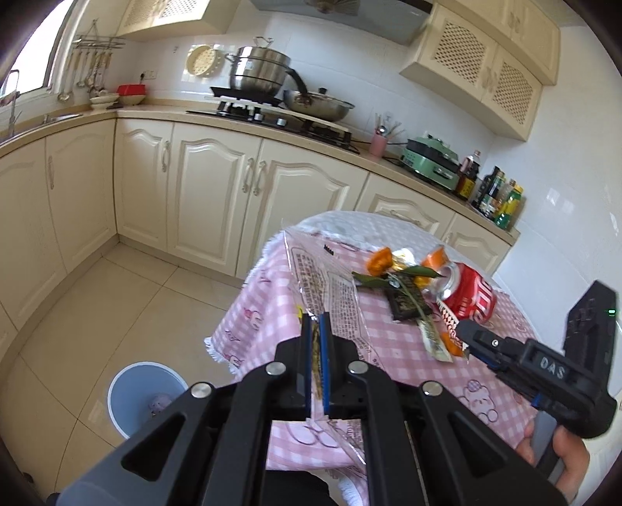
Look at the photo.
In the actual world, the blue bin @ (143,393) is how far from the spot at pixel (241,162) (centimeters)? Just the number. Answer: 87.8
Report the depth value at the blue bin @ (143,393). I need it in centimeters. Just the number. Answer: 50.1
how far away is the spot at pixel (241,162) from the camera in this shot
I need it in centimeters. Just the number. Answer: 83.7
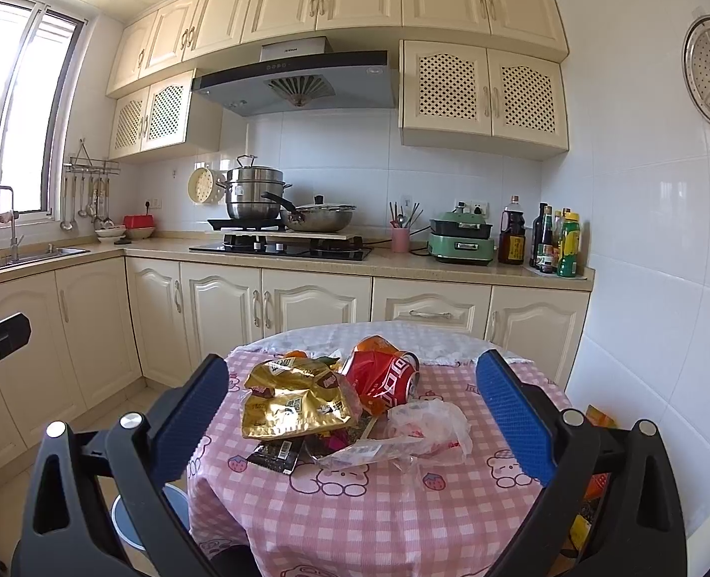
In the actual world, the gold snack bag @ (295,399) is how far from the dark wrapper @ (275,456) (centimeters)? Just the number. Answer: 7.0
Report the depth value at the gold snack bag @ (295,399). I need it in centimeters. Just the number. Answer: 31.9
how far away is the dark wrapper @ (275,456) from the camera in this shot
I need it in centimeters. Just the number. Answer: 28.5
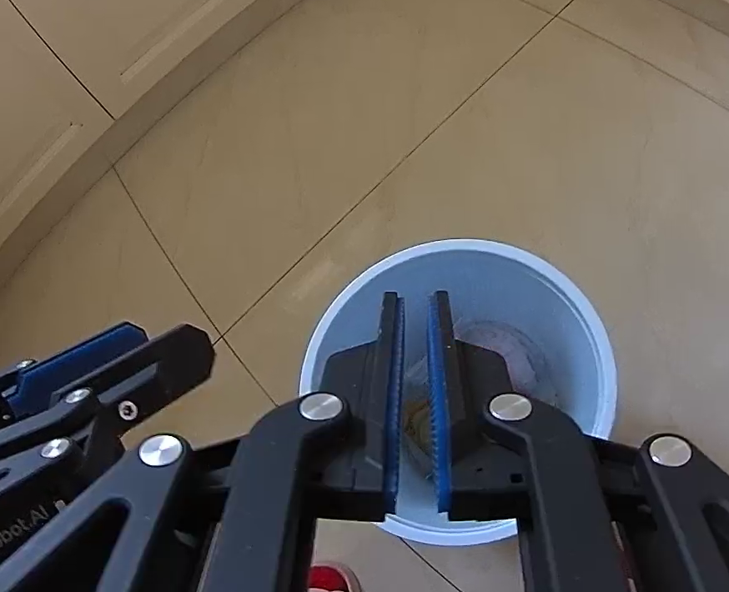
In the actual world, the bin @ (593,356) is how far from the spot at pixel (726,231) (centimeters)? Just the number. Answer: 40.9
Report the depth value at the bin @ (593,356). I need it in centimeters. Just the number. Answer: 37.4
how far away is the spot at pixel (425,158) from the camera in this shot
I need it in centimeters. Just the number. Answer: 76.3
